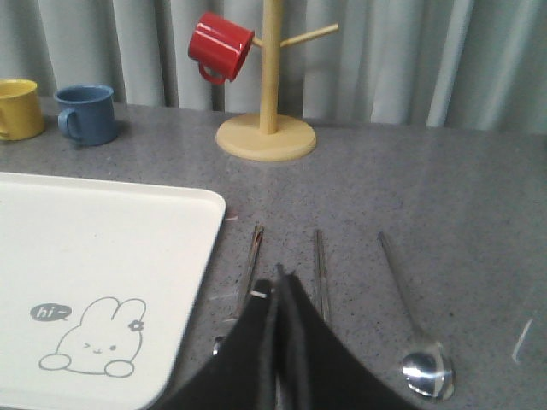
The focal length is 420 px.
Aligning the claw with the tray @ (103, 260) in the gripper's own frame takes 16 centimeters to the left and 12 centimeters down.
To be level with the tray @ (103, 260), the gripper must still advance 24 centimeters.
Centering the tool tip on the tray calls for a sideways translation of 16 centimeters to the left.
